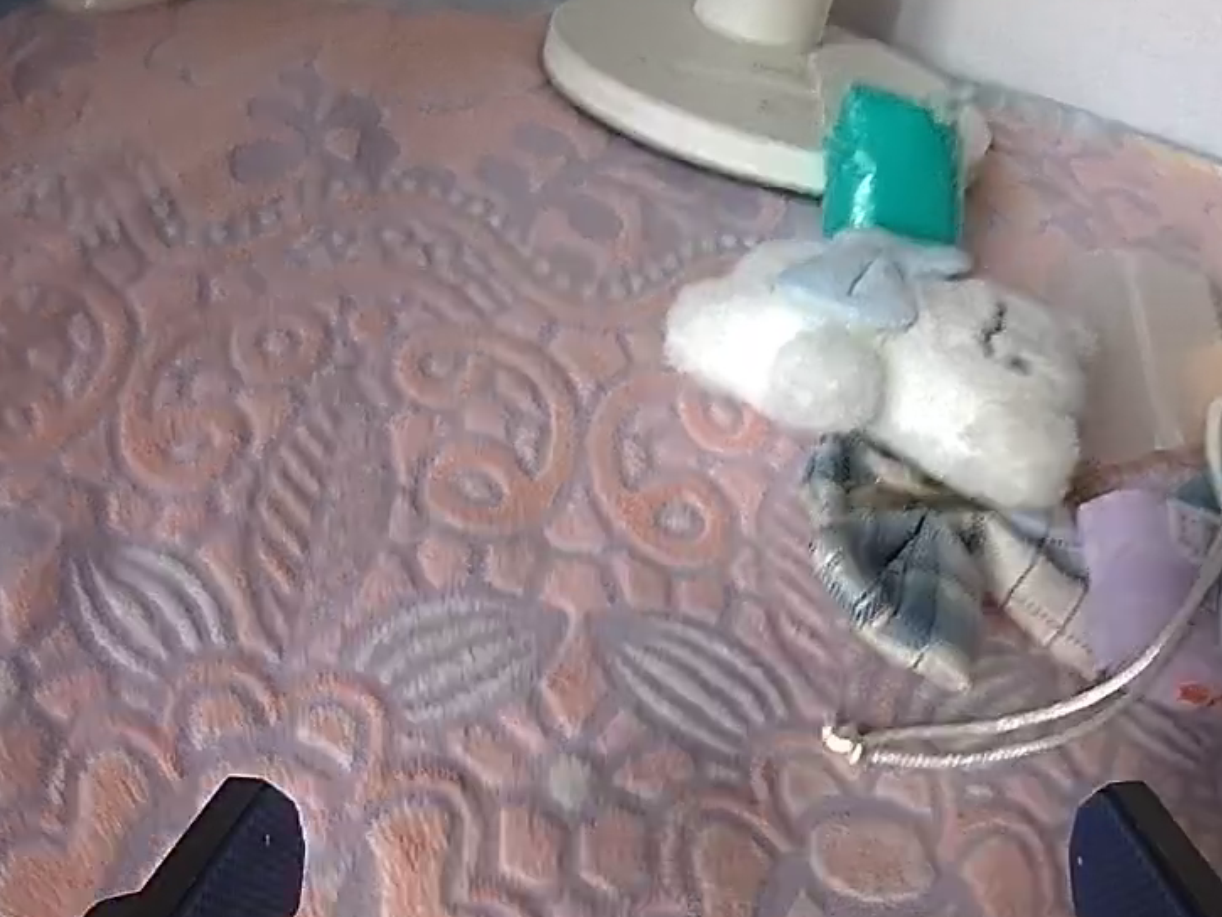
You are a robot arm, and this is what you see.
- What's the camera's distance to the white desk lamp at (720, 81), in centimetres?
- 31.2 cm
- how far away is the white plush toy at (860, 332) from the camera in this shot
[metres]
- 0.203 m
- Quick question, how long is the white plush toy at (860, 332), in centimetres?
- 8.0 cm
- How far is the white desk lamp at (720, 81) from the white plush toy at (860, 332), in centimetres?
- 15.0 cm
